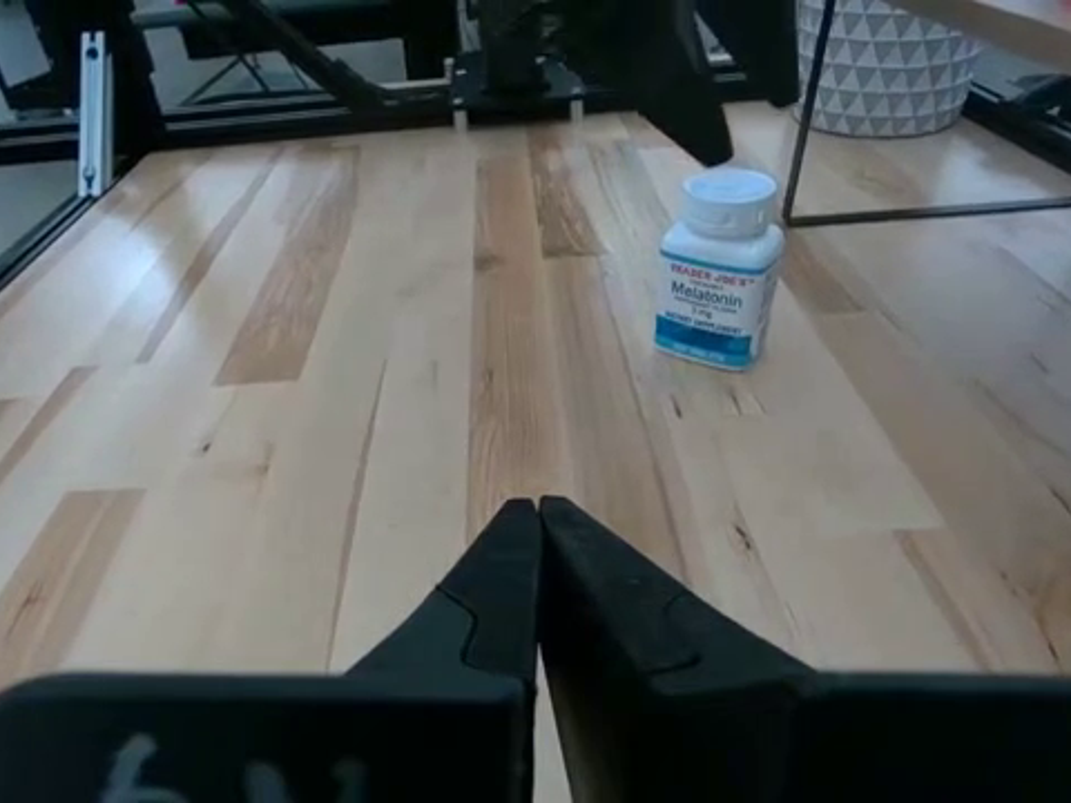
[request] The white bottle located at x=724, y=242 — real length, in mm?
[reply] I make the white bottle located at x=724, y=242 about 89 mm.
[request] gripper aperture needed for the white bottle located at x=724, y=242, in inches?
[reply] Somewhere near 2.0 in.
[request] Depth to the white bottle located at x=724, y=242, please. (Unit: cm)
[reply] The white bottle located at x=724, y=242 sits about 31.0 cm away.
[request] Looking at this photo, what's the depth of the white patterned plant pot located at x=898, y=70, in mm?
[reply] Maybe 534 mm.
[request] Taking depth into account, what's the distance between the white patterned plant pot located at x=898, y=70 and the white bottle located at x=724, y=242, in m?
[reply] I get 0.354 m.
